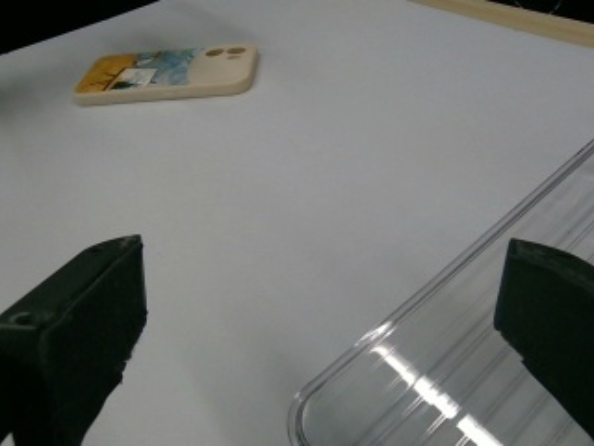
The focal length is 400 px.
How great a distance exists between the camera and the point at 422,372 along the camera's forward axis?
171 mm

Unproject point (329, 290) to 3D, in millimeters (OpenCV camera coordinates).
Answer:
(16, 34, 203)

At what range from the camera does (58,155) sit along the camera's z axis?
31.2cm

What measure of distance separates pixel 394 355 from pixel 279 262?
75 millimetres

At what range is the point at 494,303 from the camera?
0.190 m

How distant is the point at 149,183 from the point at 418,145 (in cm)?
18.3

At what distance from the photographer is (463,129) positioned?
272 mm

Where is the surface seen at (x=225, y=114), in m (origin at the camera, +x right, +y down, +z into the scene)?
(-0.057, -0.087, 0.319)

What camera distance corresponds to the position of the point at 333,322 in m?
0.191

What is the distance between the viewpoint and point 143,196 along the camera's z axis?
267mm

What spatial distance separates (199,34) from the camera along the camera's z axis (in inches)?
16.87

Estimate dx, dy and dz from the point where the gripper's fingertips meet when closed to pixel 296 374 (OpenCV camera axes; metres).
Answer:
(-0.004, 0.060, 0.064)

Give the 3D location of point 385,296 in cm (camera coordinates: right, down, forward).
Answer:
(4.2, 3.5, 19.7)

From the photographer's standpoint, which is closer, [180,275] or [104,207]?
[180,275]

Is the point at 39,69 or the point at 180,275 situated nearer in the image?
the point at 180,275

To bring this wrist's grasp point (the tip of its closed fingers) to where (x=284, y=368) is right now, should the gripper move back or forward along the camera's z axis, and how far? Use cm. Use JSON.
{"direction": "forward", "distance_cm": 6.7}

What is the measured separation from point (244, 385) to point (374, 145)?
0.566ft

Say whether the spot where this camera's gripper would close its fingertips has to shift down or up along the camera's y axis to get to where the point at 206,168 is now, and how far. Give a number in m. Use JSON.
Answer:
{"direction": "up", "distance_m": 0.044}

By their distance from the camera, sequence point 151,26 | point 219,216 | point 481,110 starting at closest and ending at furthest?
point 219,216
point 481,110
point 151,26

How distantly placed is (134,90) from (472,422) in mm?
343

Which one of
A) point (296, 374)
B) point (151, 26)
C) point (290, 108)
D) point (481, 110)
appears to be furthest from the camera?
point (151, 26)

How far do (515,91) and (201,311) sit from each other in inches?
10.28

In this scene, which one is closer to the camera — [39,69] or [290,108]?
[290,108]

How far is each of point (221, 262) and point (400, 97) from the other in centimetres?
18.4

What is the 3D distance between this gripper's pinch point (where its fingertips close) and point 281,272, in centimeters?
10.3

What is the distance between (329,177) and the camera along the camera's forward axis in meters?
0.256

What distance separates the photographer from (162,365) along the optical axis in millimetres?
187
